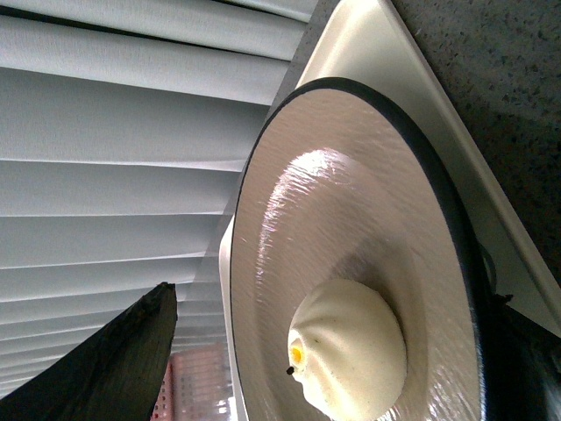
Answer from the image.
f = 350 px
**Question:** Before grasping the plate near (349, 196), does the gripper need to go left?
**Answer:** no

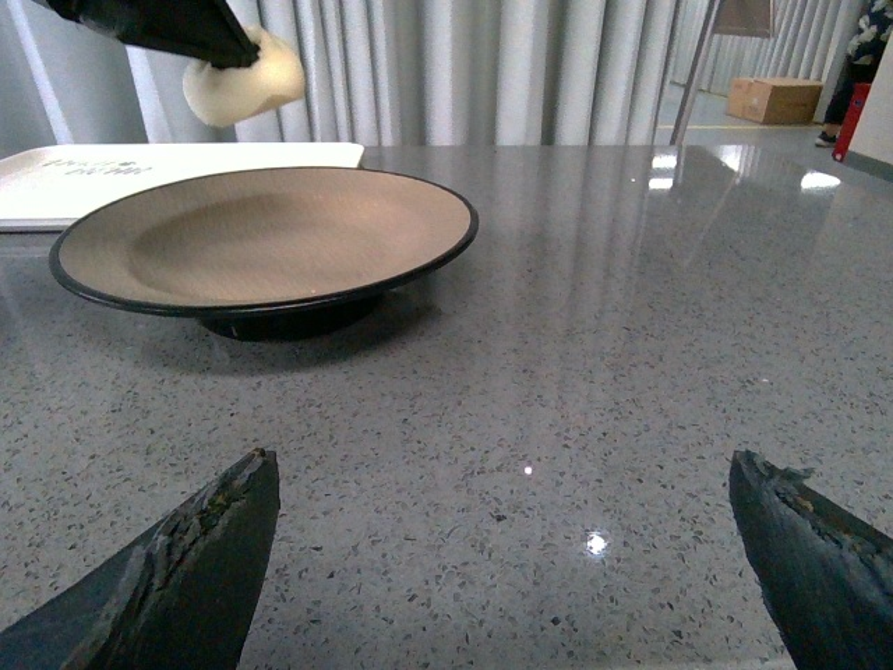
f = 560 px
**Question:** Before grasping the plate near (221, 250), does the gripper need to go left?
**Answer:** yes

